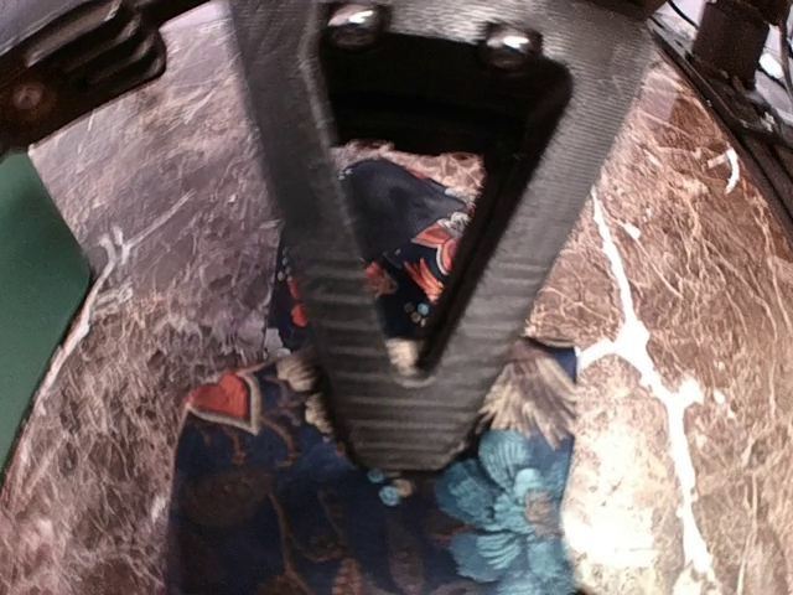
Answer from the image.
Input: Give the fingertip-relative position of the green tray at (45, 273), gripper frame. Answer in centimetres.
Output: left: 13.8 cm, up: 4.3 cm, forward: 6.0 cm
